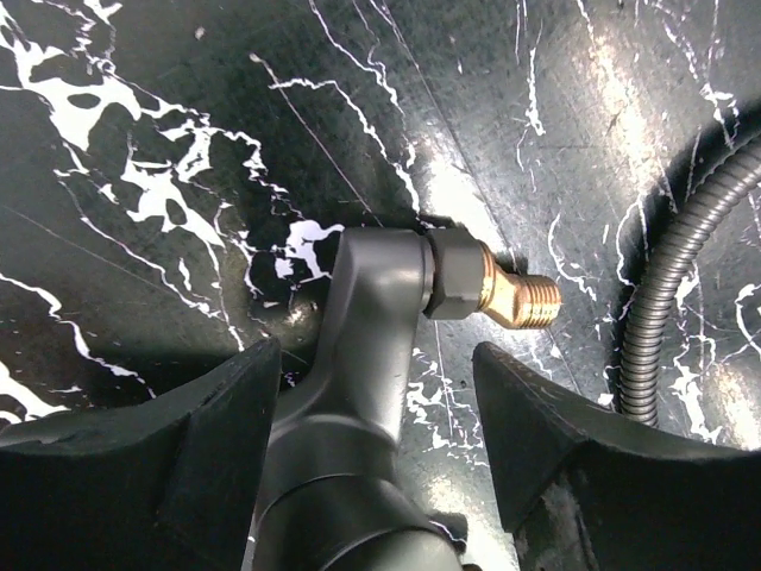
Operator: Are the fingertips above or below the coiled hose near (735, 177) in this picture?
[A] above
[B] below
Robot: [B]
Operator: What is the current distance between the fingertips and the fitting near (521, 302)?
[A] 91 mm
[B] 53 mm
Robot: [B]
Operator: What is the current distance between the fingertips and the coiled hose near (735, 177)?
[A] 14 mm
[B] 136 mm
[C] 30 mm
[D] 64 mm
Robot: [B]
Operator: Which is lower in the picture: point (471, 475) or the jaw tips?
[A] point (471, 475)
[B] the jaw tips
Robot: [A]
